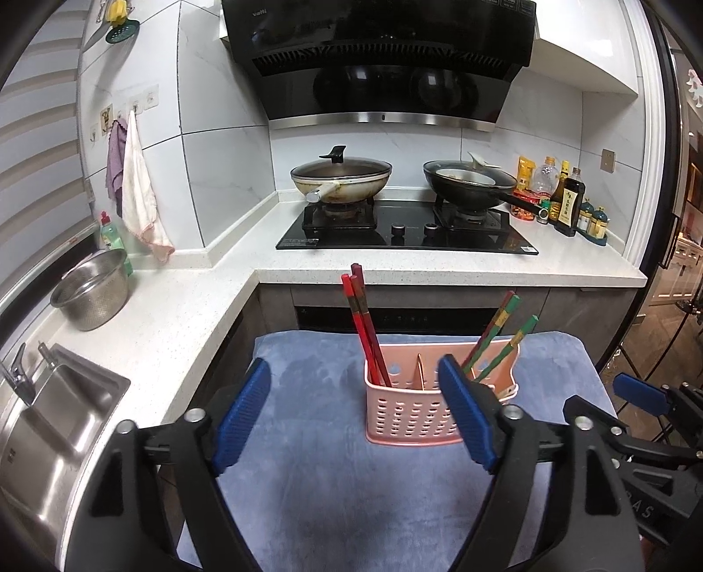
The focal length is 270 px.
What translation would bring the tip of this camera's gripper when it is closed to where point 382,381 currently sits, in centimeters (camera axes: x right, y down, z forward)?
(3.4, 7.3, 16.2)

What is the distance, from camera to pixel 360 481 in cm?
28.6

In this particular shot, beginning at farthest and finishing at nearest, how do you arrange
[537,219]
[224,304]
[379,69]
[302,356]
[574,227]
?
[537,219] > [574,227] > [379,69] > [224,304] > [302,356]

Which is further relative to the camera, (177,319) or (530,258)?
(530,258)

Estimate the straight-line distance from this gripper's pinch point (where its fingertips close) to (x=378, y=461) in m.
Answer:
0.27

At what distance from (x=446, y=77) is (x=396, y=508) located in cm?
110.3

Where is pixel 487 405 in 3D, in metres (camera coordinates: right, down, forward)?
(0.045, 0.040, 0.076)

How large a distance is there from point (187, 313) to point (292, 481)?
1.301 ft

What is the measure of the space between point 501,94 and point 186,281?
1170 millimetres

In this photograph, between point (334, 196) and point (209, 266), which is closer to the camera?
point (209, 266)

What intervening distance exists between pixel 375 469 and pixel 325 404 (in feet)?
0.43

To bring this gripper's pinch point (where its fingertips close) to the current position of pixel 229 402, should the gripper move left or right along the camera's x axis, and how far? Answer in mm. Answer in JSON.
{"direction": "left", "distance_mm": 41}

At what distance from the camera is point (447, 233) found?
76.0 centimetres

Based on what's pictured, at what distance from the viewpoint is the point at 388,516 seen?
0.24 m

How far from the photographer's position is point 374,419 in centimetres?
30.0

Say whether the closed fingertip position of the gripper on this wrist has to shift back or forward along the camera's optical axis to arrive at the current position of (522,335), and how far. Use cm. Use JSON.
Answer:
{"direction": "forward", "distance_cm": 9.8}

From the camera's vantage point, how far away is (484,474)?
270 mm

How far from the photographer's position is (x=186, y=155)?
0.50 metres

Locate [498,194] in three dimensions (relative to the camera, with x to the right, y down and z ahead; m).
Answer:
(0.412, -0.257, 0.652)

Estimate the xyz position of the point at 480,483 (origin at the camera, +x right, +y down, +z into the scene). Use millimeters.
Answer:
(172, 265, 260)

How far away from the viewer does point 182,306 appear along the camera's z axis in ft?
1.68

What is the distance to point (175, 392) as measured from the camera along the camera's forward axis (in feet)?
1.08

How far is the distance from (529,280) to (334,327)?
0.55m

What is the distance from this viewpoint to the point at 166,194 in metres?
0.55

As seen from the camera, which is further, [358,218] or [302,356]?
[358,218]

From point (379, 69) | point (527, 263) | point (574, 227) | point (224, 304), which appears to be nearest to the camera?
point (224, 304)

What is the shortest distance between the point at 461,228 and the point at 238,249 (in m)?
0.68
